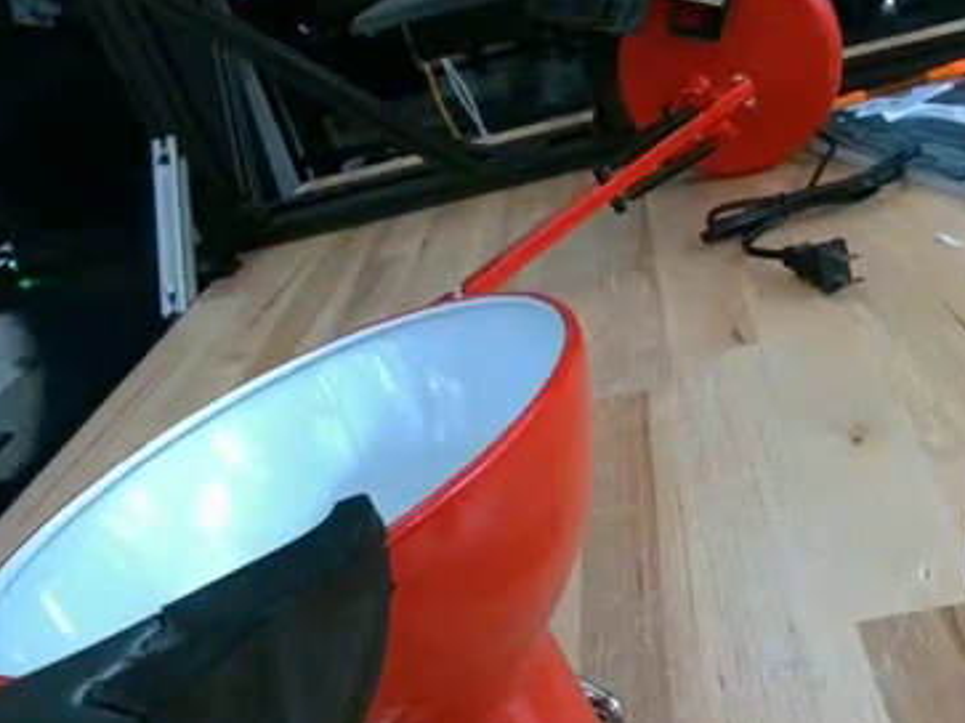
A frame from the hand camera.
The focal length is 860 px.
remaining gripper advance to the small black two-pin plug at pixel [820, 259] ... 33.3 cm
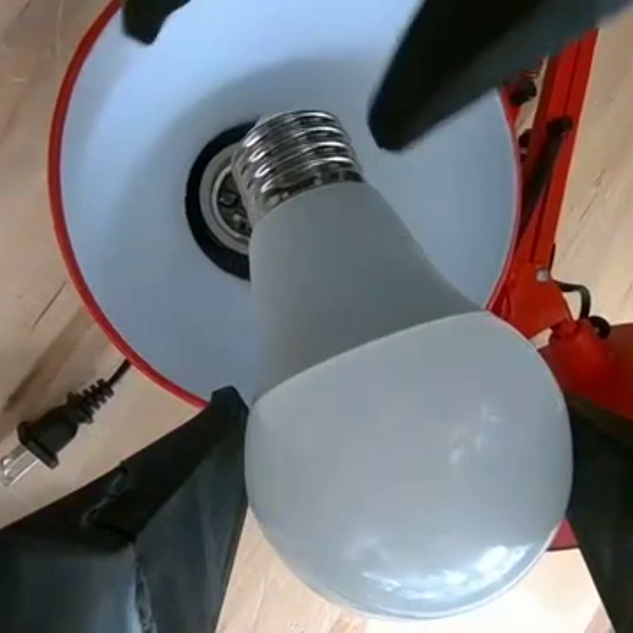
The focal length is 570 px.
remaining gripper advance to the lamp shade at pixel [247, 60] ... 8.8 cm
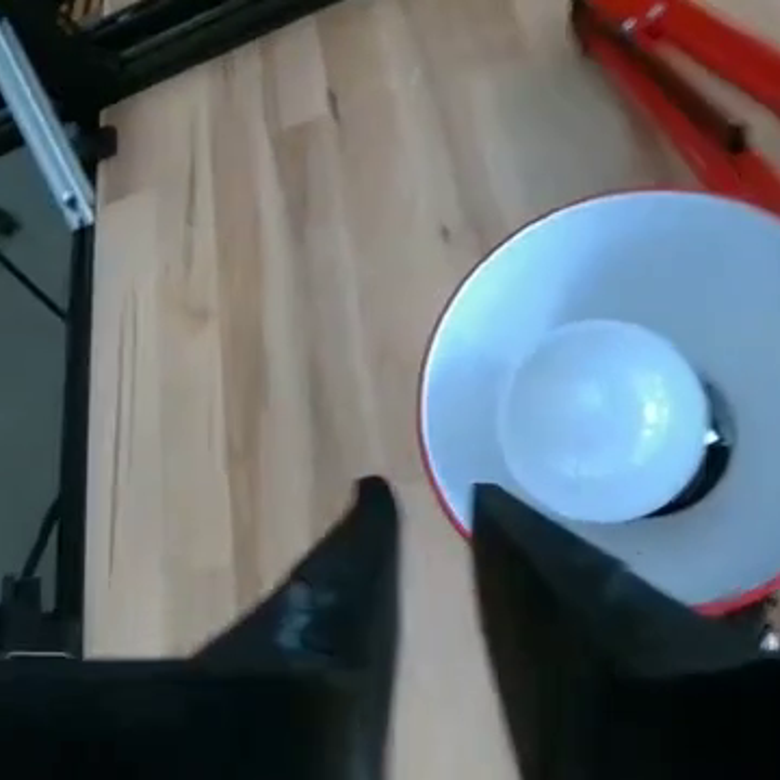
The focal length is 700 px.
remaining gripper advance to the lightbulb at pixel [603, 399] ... 7.9 cm
